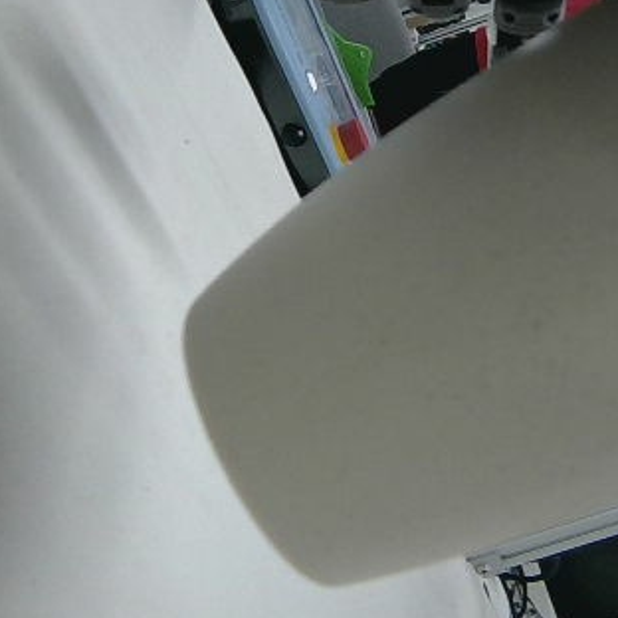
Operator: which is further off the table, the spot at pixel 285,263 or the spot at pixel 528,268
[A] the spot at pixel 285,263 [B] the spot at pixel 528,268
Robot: [B]
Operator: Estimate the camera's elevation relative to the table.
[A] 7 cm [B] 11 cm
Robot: [B]
